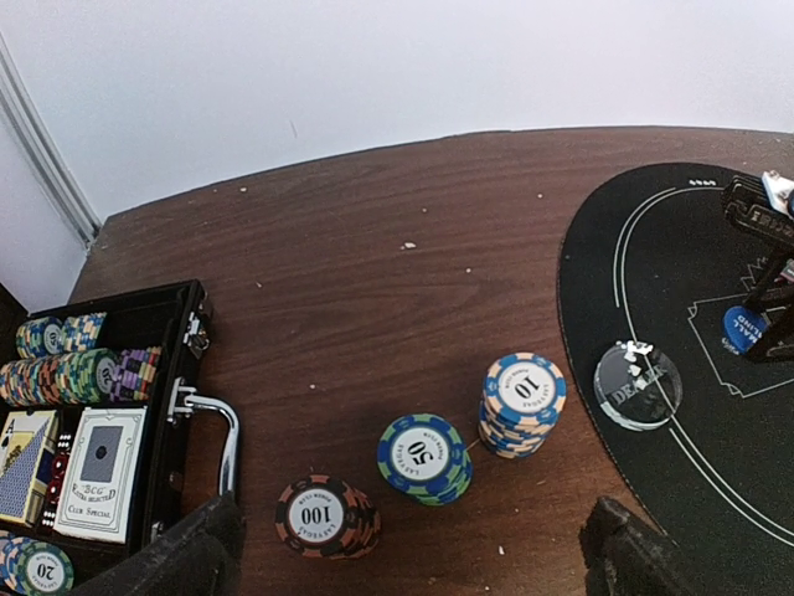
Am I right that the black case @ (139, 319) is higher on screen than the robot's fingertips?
Yes.
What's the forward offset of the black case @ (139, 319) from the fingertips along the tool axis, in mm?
~197 mm.
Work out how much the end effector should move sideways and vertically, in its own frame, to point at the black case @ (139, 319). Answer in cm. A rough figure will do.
22 cm left, 4 cm down.
